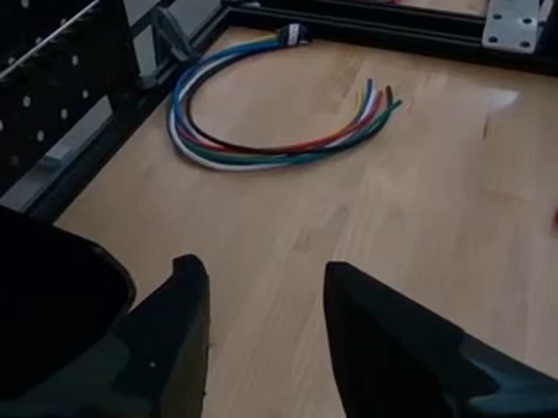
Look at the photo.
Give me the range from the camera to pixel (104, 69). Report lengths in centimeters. That's 47.9 centimeters.
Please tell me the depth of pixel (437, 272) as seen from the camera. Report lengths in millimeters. About 402 millimeters from the camera.
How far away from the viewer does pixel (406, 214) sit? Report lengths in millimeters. About 442 millimeters from the camera.
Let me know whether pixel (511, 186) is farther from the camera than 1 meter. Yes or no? no
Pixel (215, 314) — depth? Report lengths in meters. Roughly 0.371 meters.
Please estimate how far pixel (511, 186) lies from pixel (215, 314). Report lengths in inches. About 10.3 inches, straight-line.
